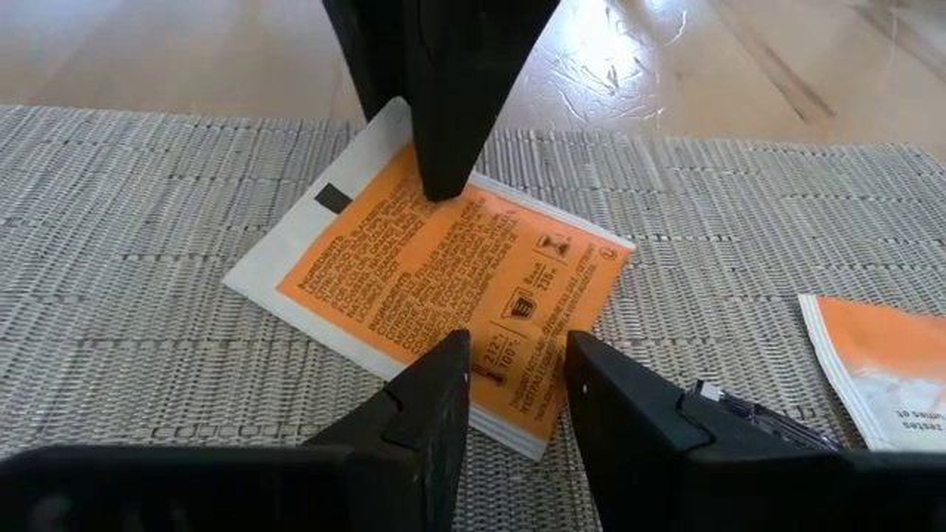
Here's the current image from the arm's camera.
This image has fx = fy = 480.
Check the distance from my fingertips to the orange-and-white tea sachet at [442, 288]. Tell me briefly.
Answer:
approx 3.2cm
